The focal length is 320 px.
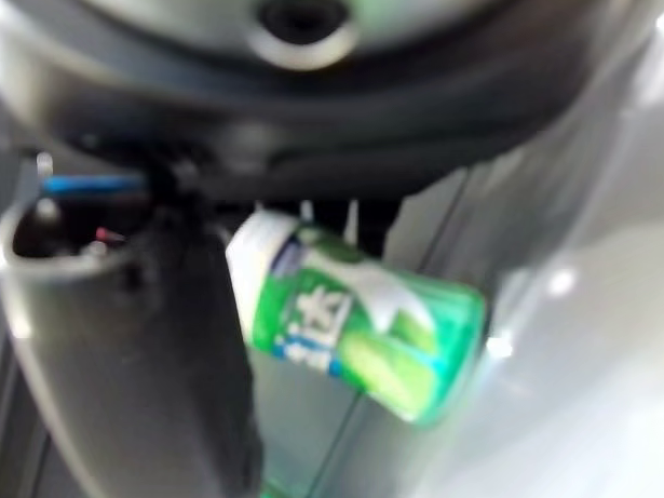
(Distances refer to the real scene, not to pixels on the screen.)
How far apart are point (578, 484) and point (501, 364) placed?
30 mm

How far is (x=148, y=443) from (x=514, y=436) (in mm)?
90

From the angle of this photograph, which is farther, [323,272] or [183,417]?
[323,272]

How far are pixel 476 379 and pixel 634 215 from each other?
0.058 metres

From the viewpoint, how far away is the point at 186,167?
0.061 meters

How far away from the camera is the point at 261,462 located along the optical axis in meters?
0.095

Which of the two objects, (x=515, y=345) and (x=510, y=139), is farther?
(x=515, y=345)

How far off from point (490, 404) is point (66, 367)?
104mm

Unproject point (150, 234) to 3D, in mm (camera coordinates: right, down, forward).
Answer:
(-32, -2, 57)

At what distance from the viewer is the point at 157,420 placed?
0.067 meters

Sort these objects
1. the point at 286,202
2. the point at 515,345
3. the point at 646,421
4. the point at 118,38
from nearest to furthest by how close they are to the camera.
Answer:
the point at 118,38, the point at 646,421, the point at 515,345, the point at 286,202

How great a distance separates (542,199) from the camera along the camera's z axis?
0.104m

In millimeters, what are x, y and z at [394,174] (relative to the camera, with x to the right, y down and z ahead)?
(13, -15, 68)

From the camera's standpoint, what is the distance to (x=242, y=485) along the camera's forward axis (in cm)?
8.3

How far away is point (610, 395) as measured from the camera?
73 mm

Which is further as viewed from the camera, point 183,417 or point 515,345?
point 515,345

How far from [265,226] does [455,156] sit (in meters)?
0.076

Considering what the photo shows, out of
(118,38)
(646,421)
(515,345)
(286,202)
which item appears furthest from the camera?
(286,202)

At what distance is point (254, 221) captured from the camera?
0.404 ft

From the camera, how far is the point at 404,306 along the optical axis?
10.7cm

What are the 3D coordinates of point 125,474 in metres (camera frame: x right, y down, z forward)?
(-0.045, 0.049, 0.069)

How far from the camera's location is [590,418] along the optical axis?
0.245 ft

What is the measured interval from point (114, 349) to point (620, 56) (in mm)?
98
